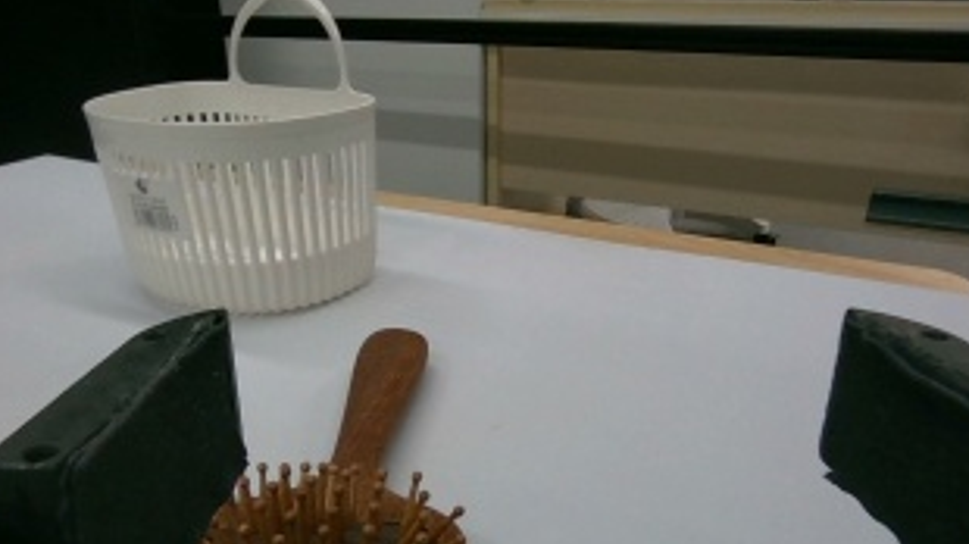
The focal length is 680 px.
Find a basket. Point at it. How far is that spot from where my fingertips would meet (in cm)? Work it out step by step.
Where the fingertips would meet: at (524, 336), depth ≈ 11.2 cm
Basket: at (235, 161), depth ≈ 31.2 cm
Ahead = object depth - fingertip depth = 31.2 - 11.2 = 20.0 cm
Right of the fingertips ≈ -11.7 cm
Down from the fingertips ≈ -6.9 cm
Distance = √(ahead² + right² + down²) = √(20.0² + (-11.7)² + (-6.9)²) = 24.2 cm
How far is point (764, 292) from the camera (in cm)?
37.6
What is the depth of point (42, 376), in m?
0.302
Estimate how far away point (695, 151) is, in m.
1.407
